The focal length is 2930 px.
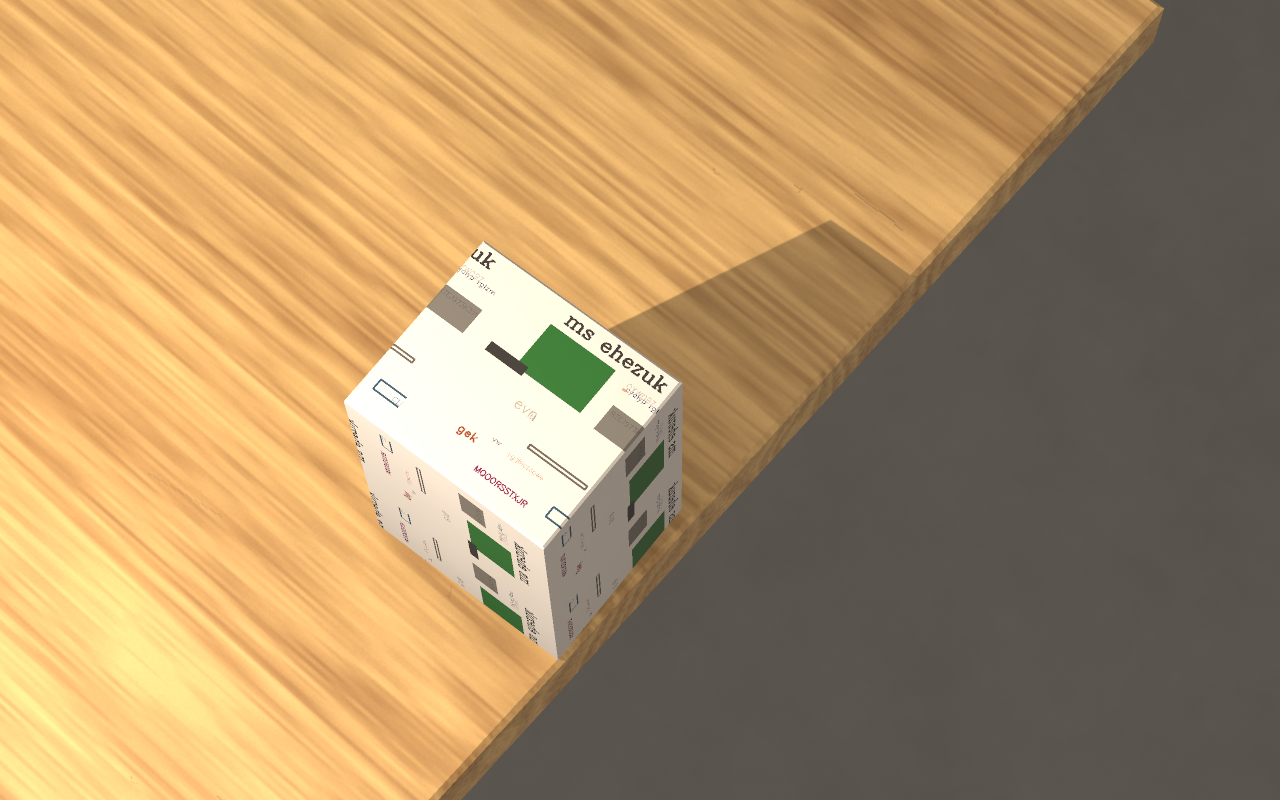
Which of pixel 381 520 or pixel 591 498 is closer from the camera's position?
pixel 591 498

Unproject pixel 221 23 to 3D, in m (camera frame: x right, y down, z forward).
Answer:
(-0.151, -0.136, 1.055)

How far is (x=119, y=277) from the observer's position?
101.9cm

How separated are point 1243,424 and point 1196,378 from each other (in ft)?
0.132

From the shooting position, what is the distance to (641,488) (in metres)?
0.917

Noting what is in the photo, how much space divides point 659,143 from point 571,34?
0.054m

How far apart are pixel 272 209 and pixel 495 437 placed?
0.639 feet

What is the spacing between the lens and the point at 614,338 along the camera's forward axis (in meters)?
0.883

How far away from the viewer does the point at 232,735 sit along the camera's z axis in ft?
3.145

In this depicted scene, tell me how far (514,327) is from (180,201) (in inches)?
7.73

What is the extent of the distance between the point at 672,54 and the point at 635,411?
21.6 centimetres

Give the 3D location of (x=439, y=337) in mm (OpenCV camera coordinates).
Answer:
(-61, -19, 883)

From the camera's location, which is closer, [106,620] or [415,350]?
[415,350]

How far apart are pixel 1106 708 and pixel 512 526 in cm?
92.3

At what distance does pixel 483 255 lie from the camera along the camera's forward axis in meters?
0.893

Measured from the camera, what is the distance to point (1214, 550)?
69.03 inches

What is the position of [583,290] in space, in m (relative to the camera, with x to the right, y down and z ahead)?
(-0.020, -0.038, 1.015)

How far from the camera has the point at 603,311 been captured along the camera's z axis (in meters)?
1.012

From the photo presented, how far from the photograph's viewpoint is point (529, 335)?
0.883 metres

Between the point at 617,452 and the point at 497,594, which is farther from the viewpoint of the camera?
the point at 497,594

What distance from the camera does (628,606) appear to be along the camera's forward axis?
39.01 inches
